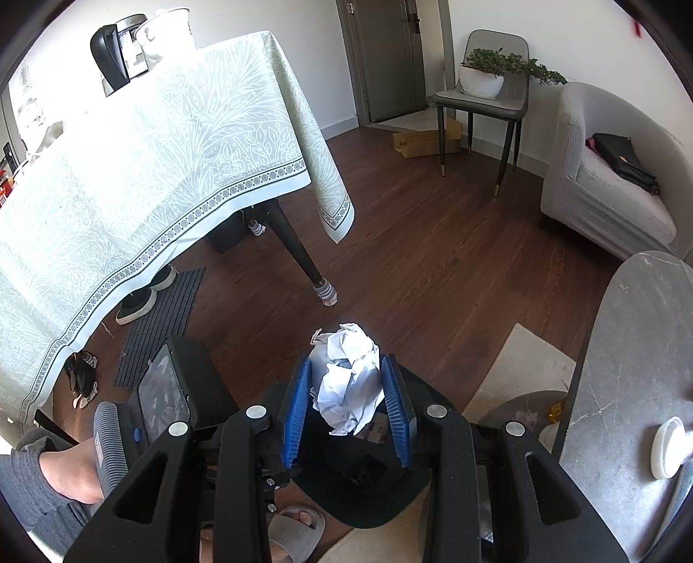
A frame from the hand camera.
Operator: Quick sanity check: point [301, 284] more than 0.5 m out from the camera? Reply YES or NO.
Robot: YES.
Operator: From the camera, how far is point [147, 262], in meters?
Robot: 0.320
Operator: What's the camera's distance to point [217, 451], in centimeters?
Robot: 6.4
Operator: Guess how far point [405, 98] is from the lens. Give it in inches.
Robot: 76.9
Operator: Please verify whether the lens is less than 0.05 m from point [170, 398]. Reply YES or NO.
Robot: NO.
